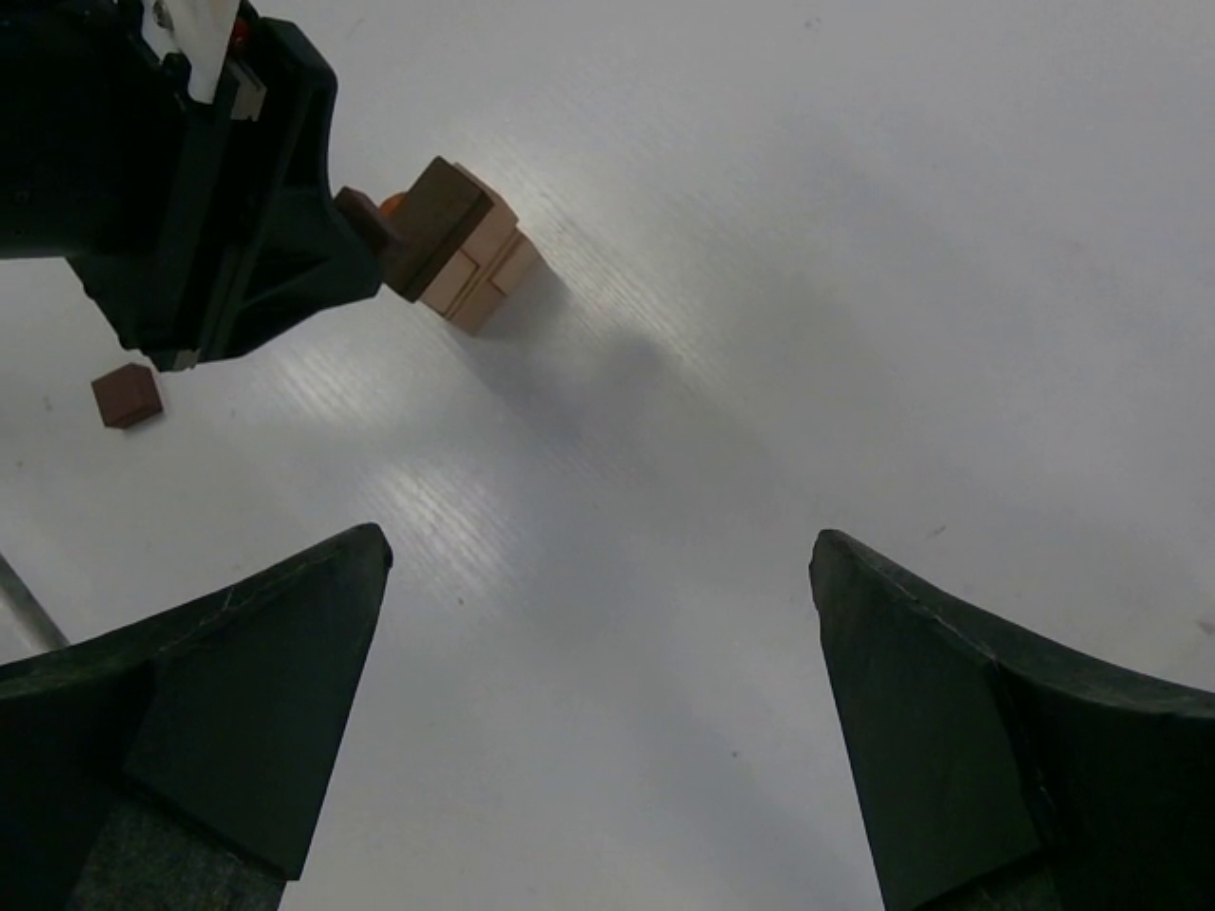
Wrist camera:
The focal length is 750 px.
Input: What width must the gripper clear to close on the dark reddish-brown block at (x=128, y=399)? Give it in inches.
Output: To fit around the dark reddish-brown block at (x=128, y=399), the fingers should spread 1.3 in.
